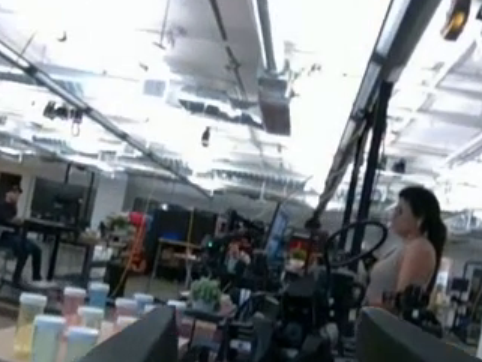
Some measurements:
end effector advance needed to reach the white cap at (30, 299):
34.7 centimetres
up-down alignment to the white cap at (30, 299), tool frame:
16.4 centimetres down
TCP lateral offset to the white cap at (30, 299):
21.7 centimetres to the left
